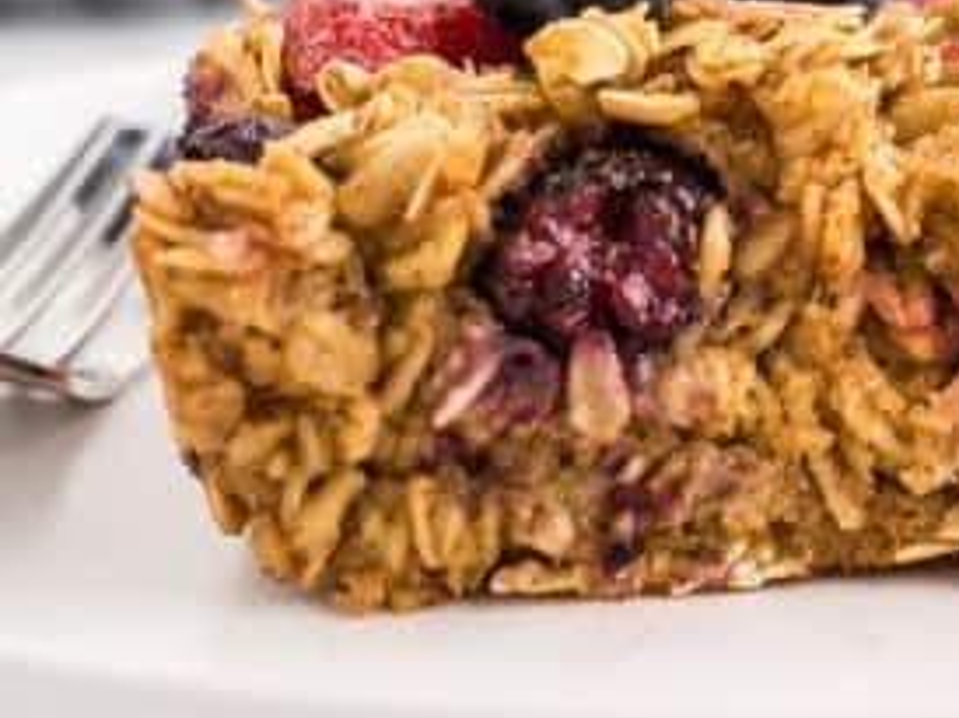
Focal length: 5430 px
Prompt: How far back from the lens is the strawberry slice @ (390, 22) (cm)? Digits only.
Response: 39.3

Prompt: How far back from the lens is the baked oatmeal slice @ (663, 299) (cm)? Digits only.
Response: 37.1

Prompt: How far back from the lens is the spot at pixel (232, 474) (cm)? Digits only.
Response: 37.0

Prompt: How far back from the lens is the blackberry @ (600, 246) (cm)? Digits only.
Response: 37.0

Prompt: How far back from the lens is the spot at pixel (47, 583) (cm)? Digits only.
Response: 37.8

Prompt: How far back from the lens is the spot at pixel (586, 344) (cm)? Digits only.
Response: 37.0

